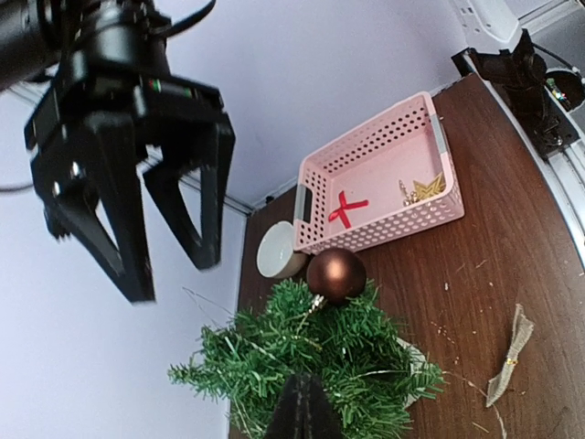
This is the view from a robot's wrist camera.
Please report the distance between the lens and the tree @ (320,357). 8.4 inches
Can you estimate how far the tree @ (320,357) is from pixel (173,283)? 22.6 inches
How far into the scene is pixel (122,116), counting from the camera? 4.0 inches
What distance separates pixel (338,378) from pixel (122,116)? 8.3 inches
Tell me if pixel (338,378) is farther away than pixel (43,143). yes
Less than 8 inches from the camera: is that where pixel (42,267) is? no
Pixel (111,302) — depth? 22.1 inches
